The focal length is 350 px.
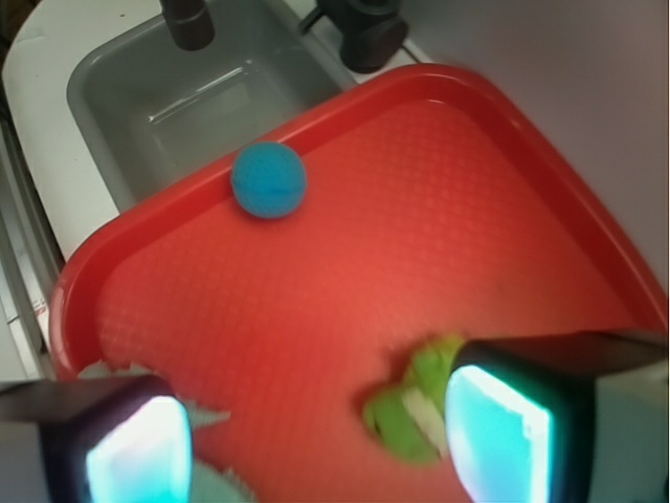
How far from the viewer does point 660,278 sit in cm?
18.2

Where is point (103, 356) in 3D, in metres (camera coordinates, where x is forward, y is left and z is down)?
(0.181, 0.117, 0.054)

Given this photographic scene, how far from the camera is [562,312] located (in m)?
0.186

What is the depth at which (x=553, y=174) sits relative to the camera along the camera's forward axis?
0.639 ft

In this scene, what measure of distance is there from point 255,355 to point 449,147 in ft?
0.558

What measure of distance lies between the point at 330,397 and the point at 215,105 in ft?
0.793

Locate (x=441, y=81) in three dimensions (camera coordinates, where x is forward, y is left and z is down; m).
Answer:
(0.217, -0.079, -0.113)

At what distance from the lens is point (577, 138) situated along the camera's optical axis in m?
0.189

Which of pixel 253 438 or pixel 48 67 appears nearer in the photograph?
pixel 253 438

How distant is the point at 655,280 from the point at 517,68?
148mm

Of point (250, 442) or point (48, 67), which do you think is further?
point (48, 67)

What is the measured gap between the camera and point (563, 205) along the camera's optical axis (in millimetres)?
195

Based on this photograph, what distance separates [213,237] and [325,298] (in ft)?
0.240

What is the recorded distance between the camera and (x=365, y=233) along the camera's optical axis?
199 mm

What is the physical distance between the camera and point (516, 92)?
20.4 cm

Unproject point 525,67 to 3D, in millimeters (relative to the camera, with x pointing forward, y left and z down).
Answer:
(193, -122, -112)

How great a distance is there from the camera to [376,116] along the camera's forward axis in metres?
0.219

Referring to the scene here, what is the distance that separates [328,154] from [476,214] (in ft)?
0.315

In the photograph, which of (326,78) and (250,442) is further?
(326,78)

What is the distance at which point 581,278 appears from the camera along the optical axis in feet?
0.628

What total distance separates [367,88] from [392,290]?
126mm
